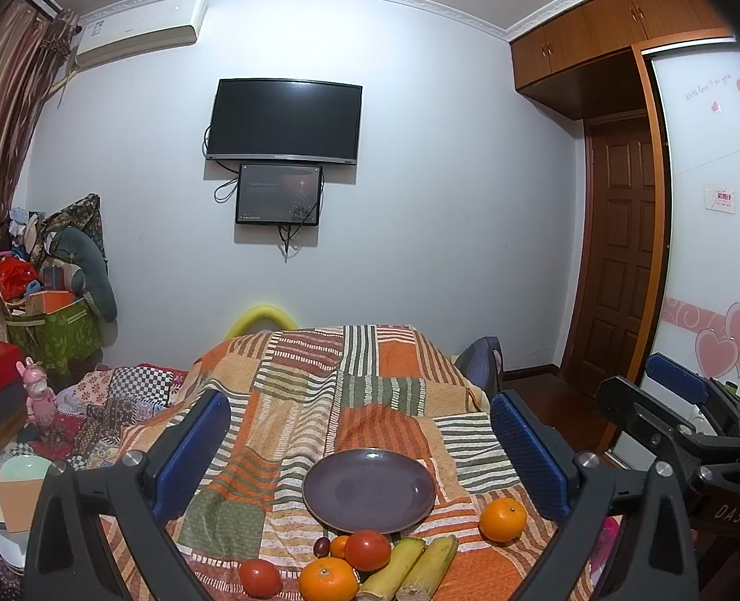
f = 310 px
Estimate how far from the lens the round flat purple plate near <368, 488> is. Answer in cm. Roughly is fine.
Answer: 41 cm
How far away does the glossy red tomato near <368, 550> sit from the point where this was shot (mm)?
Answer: 245 mm
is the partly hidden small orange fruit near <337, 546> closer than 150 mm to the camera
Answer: no
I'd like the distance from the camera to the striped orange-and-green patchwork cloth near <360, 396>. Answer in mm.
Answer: 677 mm
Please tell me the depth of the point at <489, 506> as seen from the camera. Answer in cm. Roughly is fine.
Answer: 34 cm
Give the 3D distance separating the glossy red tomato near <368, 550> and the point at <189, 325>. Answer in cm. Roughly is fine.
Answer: 150 cm
